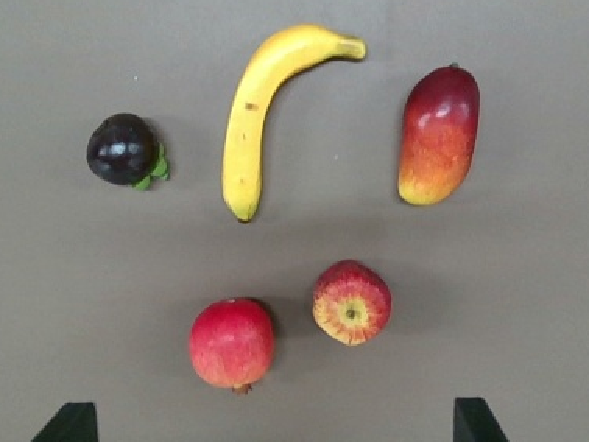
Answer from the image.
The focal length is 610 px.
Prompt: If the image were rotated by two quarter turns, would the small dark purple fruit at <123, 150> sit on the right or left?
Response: right

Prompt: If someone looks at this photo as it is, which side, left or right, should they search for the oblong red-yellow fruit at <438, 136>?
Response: right

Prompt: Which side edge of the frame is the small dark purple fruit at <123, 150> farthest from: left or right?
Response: right

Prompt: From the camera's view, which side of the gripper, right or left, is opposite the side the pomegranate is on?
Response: right

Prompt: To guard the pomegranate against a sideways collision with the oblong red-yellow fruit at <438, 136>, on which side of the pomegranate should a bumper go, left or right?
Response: right

